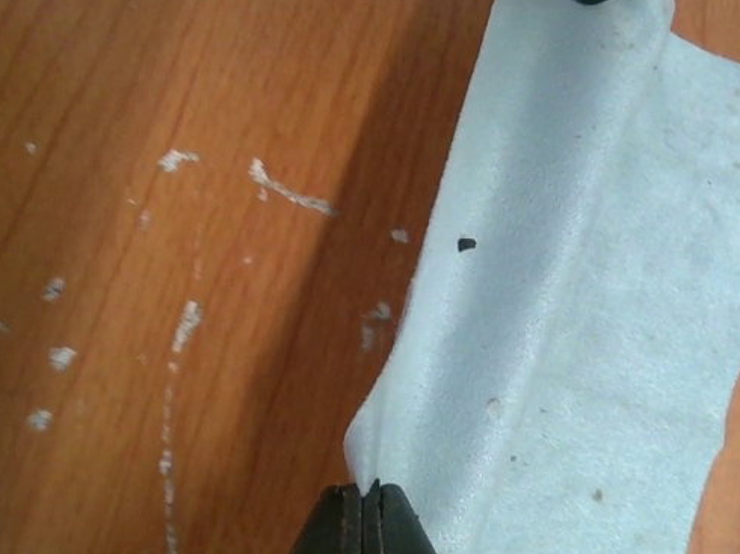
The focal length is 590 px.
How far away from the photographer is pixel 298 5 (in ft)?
0.434

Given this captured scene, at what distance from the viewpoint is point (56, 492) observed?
10.7cm

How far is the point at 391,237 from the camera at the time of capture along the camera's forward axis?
0.409 feet

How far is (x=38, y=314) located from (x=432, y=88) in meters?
0.095

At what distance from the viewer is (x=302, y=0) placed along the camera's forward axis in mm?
133

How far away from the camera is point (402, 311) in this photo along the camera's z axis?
0.122 meters

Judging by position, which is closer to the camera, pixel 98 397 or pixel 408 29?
pixel 98 397

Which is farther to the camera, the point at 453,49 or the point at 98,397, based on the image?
the point at 453,49

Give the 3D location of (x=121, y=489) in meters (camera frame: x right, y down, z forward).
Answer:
(-0.047, 0.041, 0.109)

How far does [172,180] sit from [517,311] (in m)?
0.075

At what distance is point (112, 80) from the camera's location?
0.124m

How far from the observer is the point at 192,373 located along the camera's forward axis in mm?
114

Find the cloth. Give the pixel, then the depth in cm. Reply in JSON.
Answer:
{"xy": [598, 320], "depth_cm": 12.4}

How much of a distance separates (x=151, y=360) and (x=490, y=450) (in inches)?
2.68

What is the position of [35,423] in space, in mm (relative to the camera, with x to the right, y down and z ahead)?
(-64, 28, 109)

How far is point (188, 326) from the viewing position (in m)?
0.116

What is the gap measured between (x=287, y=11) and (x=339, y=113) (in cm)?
2.6
